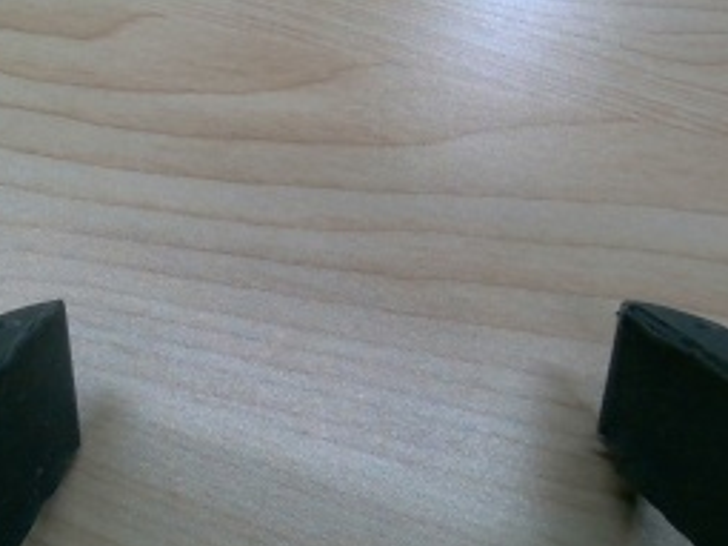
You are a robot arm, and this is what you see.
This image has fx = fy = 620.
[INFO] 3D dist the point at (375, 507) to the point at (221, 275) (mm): 49
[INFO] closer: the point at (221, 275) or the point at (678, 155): point at (221, 275)
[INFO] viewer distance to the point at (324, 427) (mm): 101
